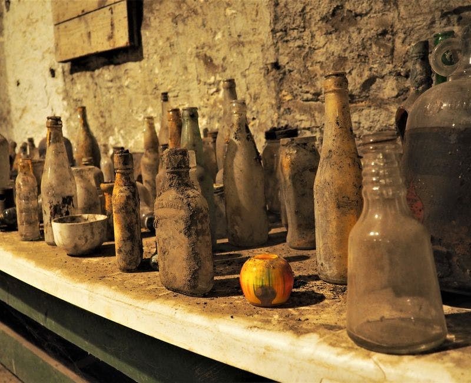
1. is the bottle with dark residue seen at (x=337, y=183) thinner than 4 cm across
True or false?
False.
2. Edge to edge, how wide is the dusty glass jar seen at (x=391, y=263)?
It's about 8.5 cm across.
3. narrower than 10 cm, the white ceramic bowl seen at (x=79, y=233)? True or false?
True.
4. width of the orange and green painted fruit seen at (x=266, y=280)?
Roughly 6.4 cm.
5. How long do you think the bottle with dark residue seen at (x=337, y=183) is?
I make the bottle with dark residue seen at (x=337, y=183) about 26.1 cm.
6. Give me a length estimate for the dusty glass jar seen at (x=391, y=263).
22.6 cm end to end.
